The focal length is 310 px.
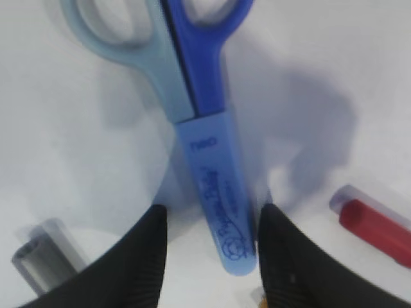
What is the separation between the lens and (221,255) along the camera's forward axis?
122 millimetres

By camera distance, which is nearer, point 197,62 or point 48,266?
point 197,62

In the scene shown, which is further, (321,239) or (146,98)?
(321,239)

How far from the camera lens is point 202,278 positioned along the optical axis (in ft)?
0.439

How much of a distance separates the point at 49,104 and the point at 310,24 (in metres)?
0.085

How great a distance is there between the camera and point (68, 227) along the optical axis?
121 millimetres

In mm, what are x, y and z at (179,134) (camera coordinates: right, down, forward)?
(-9, -3, 101)

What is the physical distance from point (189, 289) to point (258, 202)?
5.1 cm

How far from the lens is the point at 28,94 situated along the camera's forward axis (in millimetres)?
101

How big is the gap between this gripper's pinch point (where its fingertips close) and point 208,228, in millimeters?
4

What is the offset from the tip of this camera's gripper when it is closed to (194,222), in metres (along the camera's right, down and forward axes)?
(-0.007, -0.001, 0.002)

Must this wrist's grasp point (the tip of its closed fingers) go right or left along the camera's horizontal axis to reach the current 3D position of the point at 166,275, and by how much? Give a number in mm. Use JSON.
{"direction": "left", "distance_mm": 19}

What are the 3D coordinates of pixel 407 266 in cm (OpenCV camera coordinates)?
(7.6, 4.6, 12.0)

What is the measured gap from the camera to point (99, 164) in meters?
0.111

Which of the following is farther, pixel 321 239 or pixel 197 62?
pixel 321 239

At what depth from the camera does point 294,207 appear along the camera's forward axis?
0.122 m

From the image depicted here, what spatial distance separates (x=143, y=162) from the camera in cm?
11.2

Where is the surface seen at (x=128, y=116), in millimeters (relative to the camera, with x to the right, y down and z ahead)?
(-26, -9, 105)

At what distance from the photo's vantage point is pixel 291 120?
0.108 metres

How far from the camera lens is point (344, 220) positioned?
4.65 inches

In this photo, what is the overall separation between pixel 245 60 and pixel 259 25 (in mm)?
11

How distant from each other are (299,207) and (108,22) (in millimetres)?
92

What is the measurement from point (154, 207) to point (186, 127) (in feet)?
0.111

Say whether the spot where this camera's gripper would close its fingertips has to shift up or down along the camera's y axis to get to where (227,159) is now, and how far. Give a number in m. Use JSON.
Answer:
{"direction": "up", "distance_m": 0.026}

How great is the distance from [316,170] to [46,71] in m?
0.097
